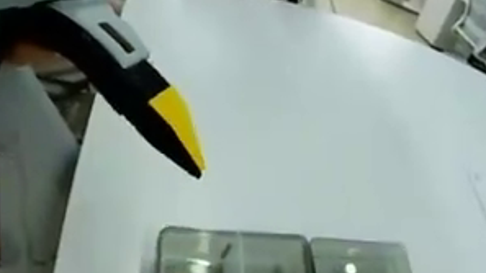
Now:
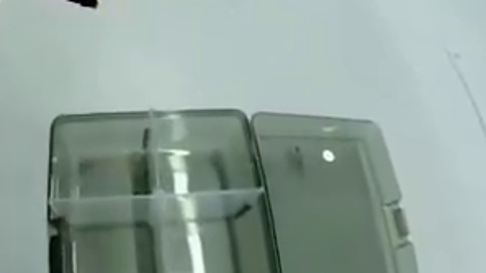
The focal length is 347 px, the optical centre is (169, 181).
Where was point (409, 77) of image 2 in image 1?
[433, 200]
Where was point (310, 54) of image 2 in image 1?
[352, 184]
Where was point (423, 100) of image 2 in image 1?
[443, 219]
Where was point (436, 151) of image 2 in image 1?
[452, 263]
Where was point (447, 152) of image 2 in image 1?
[462, 263]
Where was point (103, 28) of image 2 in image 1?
hidden
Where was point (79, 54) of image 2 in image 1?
[167, 171]
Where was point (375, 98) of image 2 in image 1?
[403, 221]
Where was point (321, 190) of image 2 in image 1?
out of view
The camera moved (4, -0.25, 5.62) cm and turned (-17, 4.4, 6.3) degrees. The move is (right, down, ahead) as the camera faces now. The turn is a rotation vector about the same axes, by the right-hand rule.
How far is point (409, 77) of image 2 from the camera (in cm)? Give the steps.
Match in image 1: (433, 200)
Lens distortion: too large to triangulate
Depth: about 30.7 cm
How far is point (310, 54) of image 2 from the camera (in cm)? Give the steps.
Match in image 1: (352, 184)
Lens distortion: too large to triangulate
Depth: about 29.3 cm
